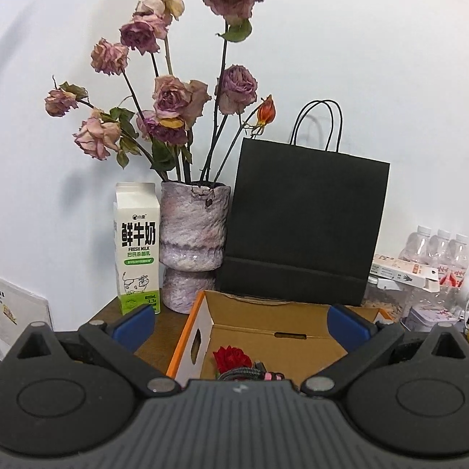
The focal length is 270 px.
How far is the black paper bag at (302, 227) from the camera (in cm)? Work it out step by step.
Real size ~ 25.9 cm
Edge pixels: (288, 300), (318, 149)
Size in the image = sqrt((318 - 288)**2 + (300 - 149)**2) = 154 px
Distance from the camera = focal length * real size / size in the image = 270 * 25.9 / 154 = 45.4 cm
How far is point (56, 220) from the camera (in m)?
0.608
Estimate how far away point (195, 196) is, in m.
0.425
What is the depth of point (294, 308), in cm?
44.1
